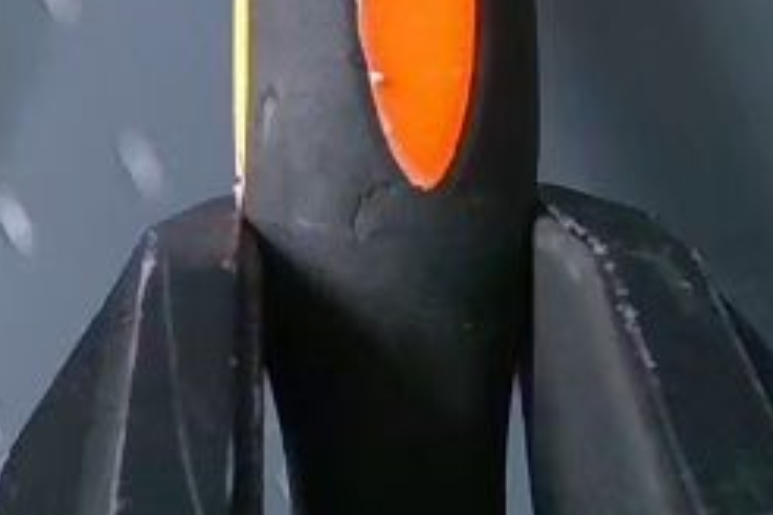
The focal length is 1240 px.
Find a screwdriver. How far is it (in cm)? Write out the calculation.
Location: (375, 152)
Edge pixels: (246, 226), (532, 226)
Size in pixels = 532 − 246 = 286 px
True size ≈ 2.1 cm
Depth = focal length × true size ÷ size in pixels = 1240 × 2.1 ÷ 286 = 9.1 cm
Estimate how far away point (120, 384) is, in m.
0.073
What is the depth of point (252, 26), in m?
0.093
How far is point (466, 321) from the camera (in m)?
0.087
